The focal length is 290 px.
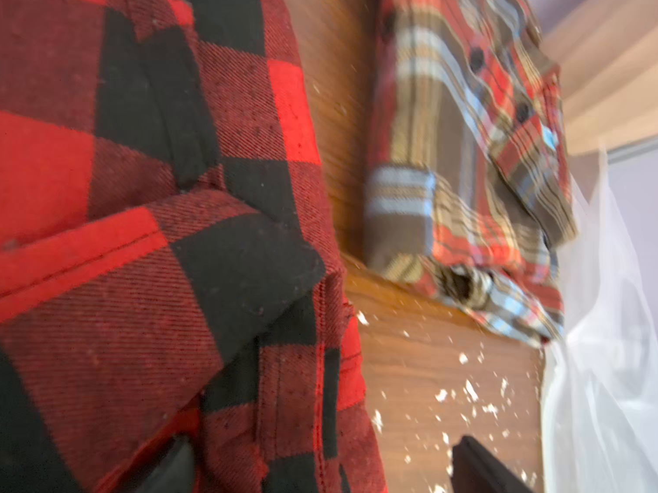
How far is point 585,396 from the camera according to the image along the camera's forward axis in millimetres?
281

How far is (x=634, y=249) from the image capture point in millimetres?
543

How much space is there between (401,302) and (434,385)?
0.175ft

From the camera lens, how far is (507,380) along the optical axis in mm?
231

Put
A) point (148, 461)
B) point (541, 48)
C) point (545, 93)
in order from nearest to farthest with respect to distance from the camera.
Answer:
point (148, 461), point (545, 93), point (541, 48)

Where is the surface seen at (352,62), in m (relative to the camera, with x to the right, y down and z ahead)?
(0.013, -0.099, 0.175)

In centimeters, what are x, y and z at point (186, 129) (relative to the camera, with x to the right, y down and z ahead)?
(-4.5, -3.5, 9.3)

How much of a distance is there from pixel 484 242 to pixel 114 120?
18.5cm

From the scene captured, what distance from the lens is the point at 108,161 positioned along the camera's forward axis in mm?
83

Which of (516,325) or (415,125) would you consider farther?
(516,325)

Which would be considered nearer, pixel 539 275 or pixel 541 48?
pixel 539 275

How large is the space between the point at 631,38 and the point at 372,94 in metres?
0.301

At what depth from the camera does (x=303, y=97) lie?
0.117m

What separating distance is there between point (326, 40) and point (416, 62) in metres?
0.049

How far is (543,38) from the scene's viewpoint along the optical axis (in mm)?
372

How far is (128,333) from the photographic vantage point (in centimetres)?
6.5

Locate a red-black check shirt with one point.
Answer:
(82, 217)

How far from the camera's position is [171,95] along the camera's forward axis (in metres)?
0.094
